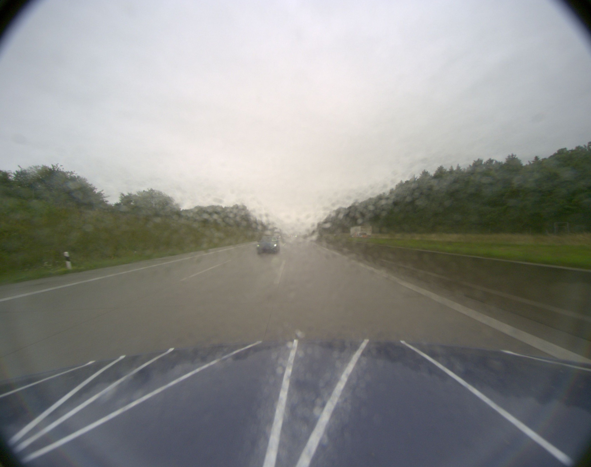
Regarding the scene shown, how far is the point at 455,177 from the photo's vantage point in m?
62.6

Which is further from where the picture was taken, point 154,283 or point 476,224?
point 476,224

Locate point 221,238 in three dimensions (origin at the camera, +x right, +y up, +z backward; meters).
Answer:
(-16.42, -0.62, -45.38)

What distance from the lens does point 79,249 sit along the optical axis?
1487 cm

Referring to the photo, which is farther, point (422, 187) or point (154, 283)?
point (422, 187)

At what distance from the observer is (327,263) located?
11529mm

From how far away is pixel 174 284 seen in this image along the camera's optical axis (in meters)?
7.43

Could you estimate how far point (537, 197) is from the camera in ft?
88.5

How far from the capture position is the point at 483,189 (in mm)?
48148

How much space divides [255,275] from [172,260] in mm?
10235

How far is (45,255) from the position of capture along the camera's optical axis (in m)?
12.9

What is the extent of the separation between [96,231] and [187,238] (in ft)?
42.2

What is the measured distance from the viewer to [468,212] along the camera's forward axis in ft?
158

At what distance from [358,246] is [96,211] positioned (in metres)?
32.4

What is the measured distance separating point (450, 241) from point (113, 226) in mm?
42416

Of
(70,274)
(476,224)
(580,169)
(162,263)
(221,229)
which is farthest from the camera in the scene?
(221,229)

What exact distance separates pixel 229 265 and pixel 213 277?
3.31 m

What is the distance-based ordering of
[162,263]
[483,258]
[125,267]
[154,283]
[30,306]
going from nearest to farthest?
[483,258], [30,306], [154,283], [125,267], [162,263]

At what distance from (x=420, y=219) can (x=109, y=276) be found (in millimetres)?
67873

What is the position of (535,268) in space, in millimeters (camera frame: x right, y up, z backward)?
(4385, -589, -3808)

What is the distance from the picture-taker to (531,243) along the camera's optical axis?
22878 millimetres

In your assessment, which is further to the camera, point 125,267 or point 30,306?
point 125,267

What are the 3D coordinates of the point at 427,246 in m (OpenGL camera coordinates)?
(6.02, -0.49, -9.55)
